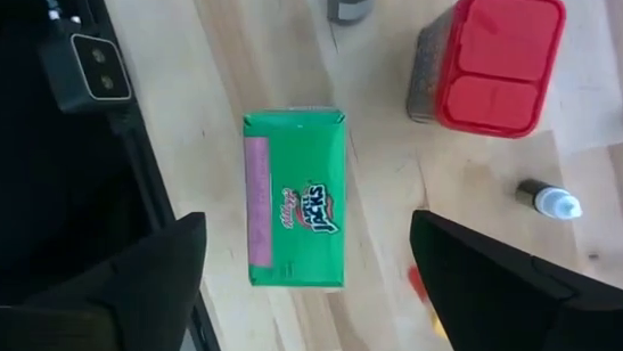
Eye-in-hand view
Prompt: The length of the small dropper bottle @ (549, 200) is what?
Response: 4 cm

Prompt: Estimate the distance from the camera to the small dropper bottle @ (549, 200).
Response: 22 cm

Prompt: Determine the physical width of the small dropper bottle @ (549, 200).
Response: 2 cm

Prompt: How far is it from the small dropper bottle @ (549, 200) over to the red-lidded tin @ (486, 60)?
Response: 11 cm

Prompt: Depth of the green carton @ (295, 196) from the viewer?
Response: 15 cm

